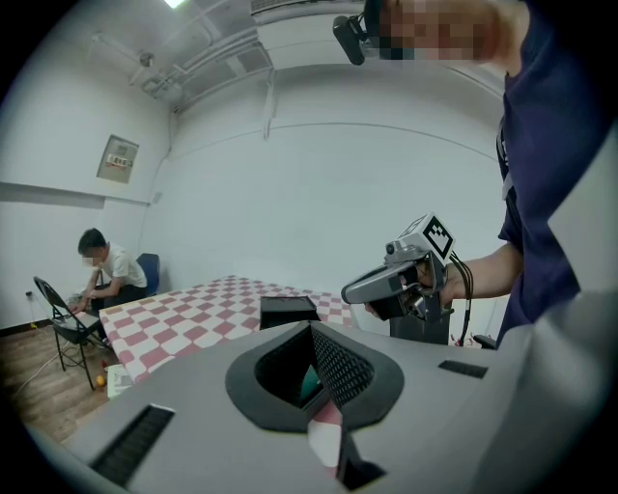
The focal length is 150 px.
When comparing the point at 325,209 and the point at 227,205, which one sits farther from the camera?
the point at 227,205

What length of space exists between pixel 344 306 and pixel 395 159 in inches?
43.72

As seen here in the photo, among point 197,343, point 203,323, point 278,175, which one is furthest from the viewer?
point 278,175

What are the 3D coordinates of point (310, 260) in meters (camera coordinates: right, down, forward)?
(0.012, 0.089, 1.067)

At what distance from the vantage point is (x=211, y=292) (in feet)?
2.553

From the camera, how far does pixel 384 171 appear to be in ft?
3.037

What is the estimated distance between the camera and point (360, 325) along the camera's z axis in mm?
961

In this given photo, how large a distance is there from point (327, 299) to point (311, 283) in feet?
0.663

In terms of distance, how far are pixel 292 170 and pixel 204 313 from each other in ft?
3.656

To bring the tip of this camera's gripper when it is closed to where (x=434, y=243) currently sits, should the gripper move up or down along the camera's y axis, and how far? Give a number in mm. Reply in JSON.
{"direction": "up", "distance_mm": 59}

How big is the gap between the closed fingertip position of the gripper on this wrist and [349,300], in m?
0.086

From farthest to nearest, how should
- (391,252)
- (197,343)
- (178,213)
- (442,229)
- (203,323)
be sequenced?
(178,213) > (203,323) > (197,343) > (391,252) > (442,229)

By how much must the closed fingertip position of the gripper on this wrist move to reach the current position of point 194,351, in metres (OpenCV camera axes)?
(-0.360, 0.267, 0.212)

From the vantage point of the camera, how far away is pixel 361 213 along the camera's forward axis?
3.204 ft

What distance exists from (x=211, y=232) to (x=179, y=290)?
0.722 metres

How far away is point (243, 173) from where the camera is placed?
1173mm

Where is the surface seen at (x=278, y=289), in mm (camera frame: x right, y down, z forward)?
(-216, 301, 1006)

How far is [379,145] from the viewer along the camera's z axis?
0.922m

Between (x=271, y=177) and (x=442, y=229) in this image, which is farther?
(x=271, y=177)

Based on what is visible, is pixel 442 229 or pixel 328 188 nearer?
pixel 442 229

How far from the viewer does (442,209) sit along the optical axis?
2.735 ft

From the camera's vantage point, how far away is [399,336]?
2.253 ft

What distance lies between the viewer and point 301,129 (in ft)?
3.439

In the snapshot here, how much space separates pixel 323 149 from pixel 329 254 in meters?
0.829

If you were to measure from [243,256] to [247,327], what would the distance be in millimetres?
782

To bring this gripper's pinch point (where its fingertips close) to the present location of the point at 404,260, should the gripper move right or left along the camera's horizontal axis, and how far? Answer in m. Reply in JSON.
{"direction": "right", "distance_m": 0.134}

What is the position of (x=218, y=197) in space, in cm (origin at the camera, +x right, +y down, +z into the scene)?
(-87.2, -49.3, 123.8)
